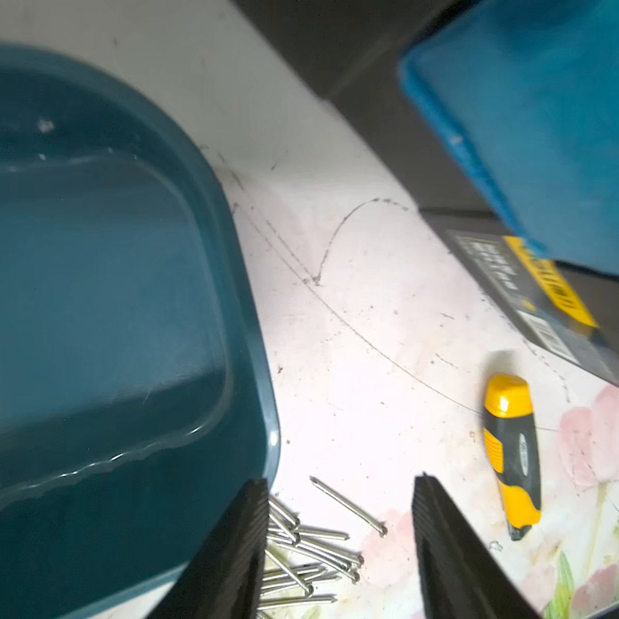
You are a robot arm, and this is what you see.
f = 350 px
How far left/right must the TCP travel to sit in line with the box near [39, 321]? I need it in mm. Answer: Left 131mm
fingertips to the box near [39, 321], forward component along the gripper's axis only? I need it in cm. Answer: About 6.9cm
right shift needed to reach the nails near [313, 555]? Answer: No
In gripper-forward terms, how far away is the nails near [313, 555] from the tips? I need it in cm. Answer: About 7.3cm
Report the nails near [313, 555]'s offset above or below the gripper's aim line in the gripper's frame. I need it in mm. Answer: Down 158mm
